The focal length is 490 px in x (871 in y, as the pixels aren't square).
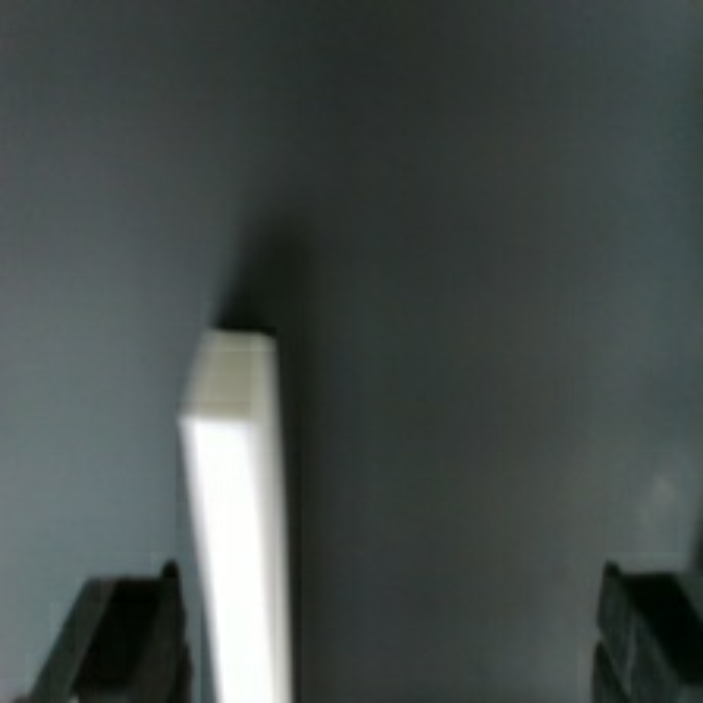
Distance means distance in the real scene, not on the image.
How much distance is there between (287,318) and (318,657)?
9.8 centimetres

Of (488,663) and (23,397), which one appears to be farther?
(488,663)

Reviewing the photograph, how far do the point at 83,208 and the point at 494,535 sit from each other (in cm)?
16.7

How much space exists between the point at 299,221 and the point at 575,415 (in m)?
0.11

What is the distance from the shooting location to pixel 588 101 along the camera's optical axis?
153mm

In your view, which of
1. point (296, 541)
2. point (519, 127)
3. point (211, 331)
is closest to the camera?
point (519, 127)

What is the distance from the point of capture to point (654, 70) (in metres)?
0.15

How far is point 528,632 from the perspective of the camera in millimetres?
215

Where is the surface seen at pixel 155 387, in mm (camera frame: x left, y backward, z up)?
(76, -188, -9)

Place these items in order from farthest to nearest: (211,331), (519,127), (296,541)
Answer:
(296,541) → (211,331) → (519,127)

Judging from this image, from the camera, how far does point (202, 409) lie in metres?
0.16

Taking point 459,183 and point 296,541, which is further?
point 296,541

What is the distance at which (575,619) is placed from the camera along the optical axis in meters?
0.21

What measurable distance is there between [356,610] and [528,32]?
0.14 metres

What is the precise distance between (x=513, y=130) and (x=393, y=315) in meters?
0.05

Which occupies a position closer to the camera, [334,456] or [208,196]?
[208,196]

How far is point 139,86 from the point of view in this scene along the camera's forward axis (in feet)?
0.51

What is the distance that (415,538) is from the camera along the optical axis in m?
0.20

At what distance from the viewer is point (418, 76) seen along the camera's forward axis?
152 mm

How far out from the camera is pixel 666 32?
0.15 metres

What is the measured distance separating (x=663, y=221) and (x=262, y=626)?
0.16 meters

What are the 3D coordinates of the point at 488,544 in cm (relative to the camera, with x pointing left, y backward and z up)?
(-5.4, -20.2, -4.6)

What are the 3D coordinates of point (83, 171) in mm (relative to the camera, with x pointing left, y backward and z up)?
(91, -165, 33)
